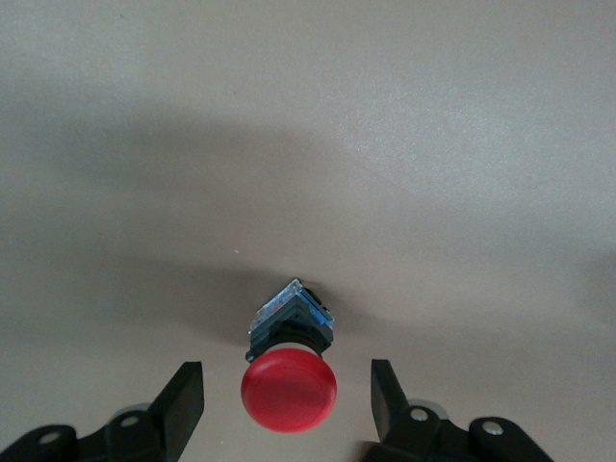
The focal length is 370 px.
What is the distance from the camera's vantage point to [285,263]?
0.212 m

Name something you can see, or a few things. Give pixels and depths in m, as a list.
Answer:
- red button (290, 391): 0.145 m

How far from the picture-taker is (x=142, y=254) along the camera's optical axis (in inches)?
8.17

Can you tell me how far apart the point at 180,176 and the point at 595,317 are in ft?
0.851

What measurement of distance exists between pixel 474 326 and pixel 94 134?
0.787 feet

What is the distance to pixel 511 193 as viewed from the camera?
0.206 m

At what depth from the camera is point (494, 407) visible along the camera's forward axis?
0.795 feet

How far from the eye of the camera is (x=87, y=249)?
0.206 m

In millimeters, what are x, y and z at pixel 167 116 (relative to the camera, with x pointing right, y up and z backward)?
(-73, 60, -190)

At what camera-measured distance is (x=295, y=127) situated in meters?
0.193

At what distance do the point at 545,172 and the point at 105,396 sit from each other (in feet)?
0.955

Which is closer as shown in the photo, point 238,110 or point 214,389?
point 238,110

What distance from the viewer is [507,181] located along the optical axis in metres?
0.204

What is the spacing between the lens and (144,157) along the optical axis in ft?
0.637

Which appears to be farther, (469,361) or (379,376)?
(469,361)

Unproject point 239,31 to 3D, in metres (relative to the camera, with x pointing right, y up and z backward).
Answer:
(-0.035, 0.099, -0.181)

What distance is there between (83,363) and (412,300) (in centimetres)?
20.1

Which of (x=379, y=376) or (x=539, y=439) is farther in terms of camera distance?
(x=539, y=439)
